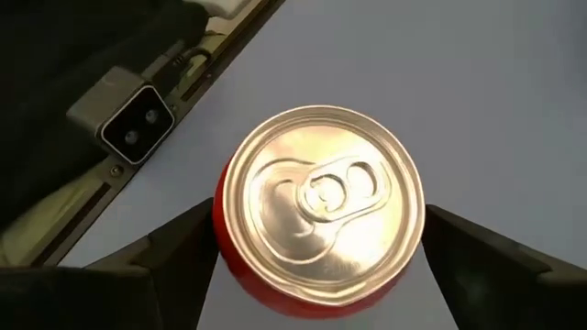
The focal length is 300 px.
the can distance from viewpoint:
8.0 cm.
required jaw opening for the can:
5.5 cm.
